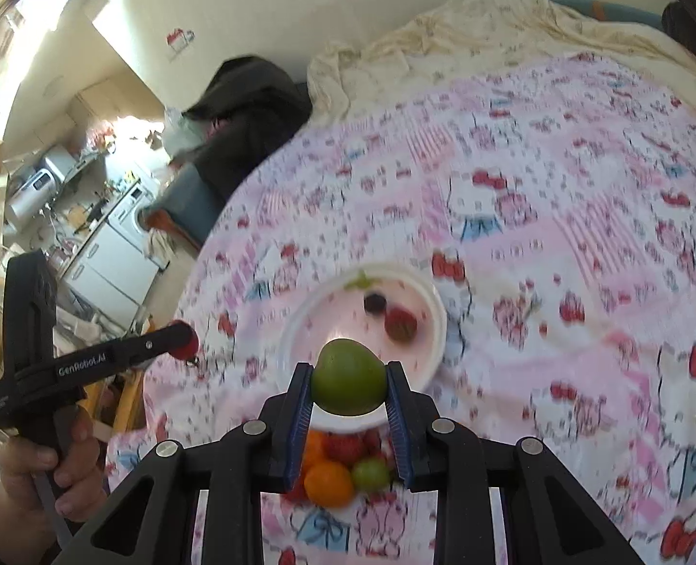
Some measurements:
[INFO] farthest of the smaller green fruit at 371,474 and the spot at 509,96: the spot at 509,96
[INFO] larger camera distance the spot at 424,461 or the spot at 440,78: the spot at 440,78
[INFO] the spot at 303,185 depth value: 24.0 inches
